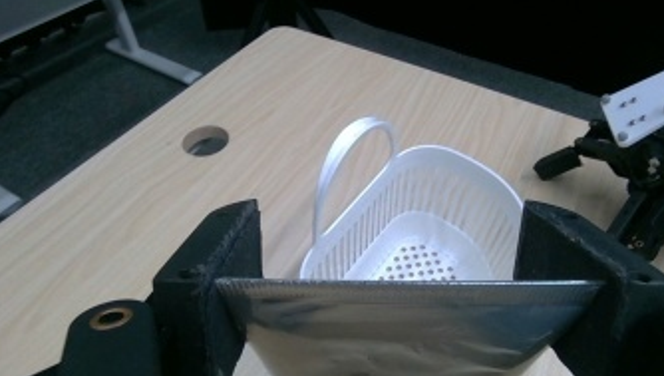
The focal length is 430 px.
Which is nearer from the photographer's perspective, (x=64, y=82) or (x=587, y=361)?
(x=587, y=361)

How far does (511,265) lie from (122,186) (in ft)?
1.187

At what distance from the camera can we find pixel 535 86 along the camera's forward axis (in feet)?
4.757

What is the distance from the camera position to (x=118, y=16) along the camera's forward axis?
5.382 ft

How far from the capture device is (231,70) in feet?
1.835

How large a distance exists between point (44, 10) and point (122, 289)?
157.5 centimetres

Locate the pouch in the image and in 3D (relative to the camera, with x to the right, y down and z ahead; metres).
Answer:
[396,351], at (0.011, 0.028, 0.072)

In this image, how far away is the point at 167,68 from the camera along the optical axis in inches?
66.03

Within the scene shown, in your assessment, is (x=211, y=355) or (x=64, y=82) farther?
(x=64, y=82)

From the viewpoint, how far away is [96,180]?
43.7cm

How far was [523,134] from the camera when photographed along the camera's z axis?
0.469 m

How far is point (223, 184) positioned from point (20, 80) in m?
1.661

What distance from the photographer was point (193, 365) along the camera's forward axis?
6.9cm

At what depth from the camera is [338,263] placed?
30.2 cm

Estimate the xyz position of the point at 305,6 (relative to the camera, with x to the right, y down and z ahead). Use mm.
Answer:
(-92, -631, 1528)

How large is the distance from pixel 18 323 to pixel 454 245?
1.140 feet

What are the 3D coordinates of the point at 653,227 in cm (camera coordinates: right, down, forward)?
(23.4, 2.9, 30.1)

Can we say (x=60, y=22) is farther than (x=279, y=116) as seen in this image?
Yes
